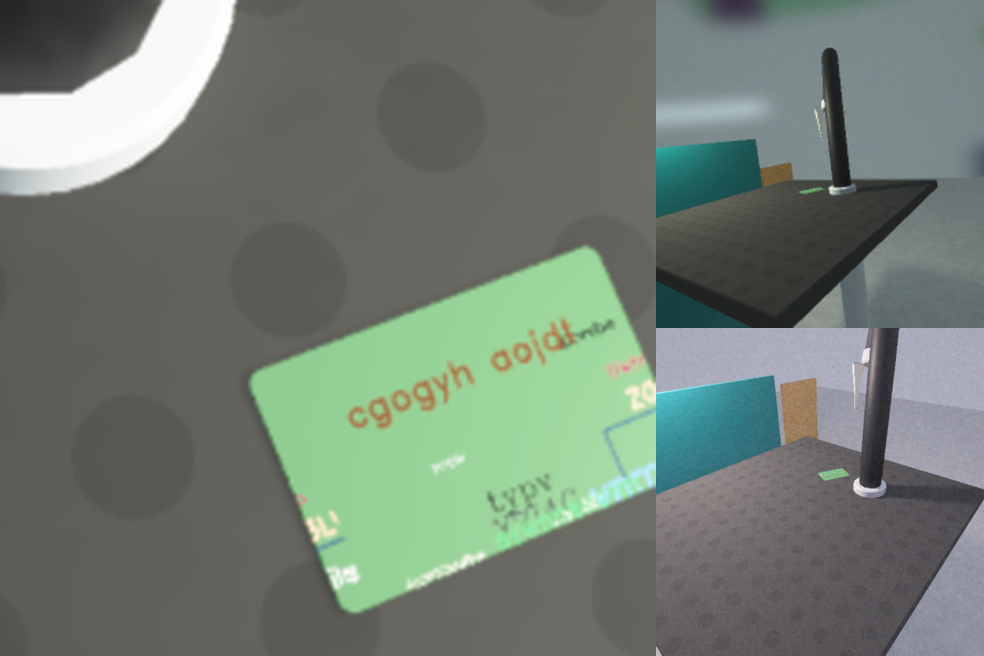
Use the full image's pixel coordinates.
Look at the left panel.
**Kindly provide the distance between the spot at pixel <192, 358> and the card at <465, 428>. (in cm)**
They're about 6.1 cm apart.

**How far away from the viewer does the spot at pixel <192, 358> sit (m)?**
I'd say 0.335 m.

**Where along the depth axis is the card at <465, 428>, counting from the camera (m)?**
0.347 m, roughly.

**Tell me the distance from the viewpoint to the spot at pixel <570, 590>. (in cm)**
Looks like 34.6 cm.

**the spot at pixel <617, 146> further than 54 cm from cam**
No.

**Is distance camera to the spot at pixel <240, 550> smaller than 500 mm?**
Yes.

